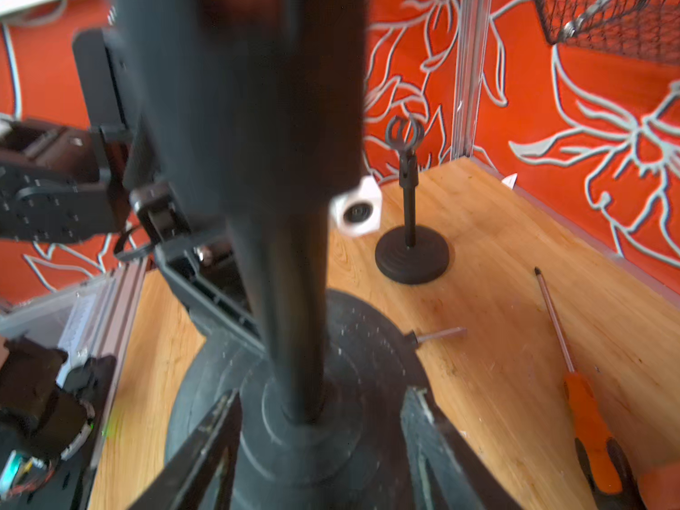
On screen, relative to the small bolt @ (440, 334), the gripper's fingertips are lower.
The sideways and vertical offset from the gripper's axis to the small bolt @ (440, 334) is 6 inches right and 8 inches down.
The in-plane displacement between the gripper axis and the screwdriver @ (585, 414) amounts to 10 inches right and 7 inches down.
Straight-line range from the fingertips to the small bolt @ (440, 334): 13 inches.
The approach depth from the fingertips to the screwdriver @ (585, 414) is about 5 inches.
